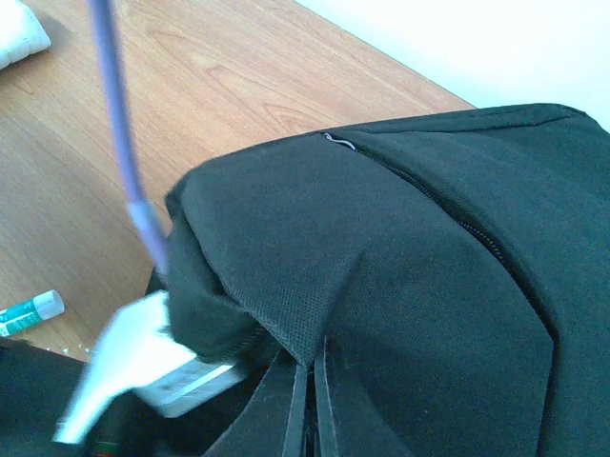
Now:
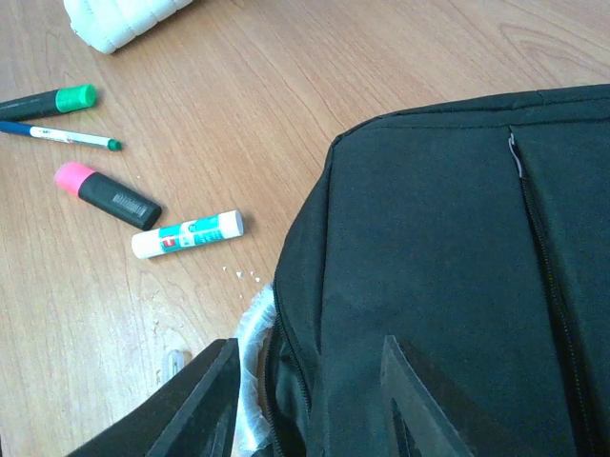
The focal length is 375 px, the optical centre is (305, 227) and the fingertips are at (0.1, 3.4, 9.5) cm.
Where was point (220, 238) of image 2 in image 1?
[39, 320]
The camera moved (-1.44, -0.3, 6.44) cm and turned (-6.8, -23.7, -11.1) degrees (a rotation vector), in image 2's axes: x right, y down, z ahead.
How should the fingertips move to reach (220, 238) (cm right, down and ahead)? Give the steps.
Match in image 1: (39, 320)
Lens distortion: small
Corrected for the turn = (39, 320) rotated by (6.8, 23.7, 11.1) degrees = (223, 232)
Parallax in y = 232 − 238 = -6 px, too small to triangulate
Depth by eye ≈ 27.8 cm
Right of the camera = (x − centre x) × depth ÷ focal length = (220 − 305) × 27.8 ÷ 375 = -6.3 cm
Down from the camera = (y − centre y) × depth ÷ focal length = (238 − 227) × 27.8 ÷ 375 = 0.8 cm
From the fingertips = (right, down, depth) − fingertips = (-6.3, 0.8, 27.8) − (0.1, 3.4, 9.5) = (-6.4, -2.6, 18.3) cm
Between the fingers? no
